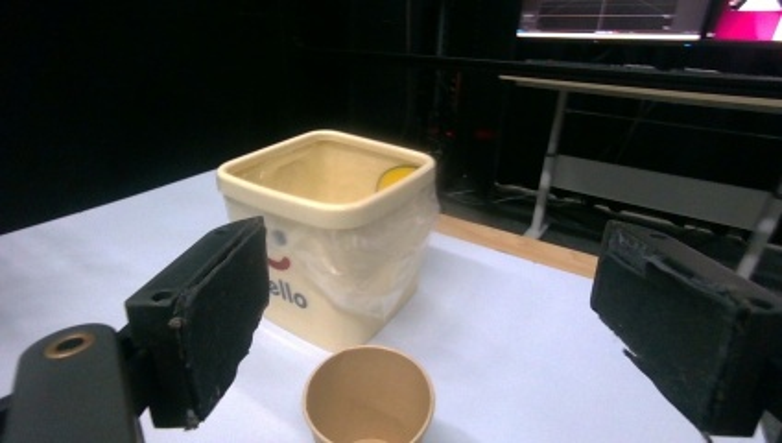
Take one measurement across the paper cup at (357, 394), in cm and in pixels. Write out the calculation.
True size ≈ 7.5 cm
Edge pixels: (303, 394), (434, 394)
Size in the image = 434 - 303 = 131 px
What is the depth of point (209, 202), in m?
0.636
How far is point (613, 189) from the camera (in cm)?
166.3
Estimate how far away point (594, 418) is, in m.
0.305
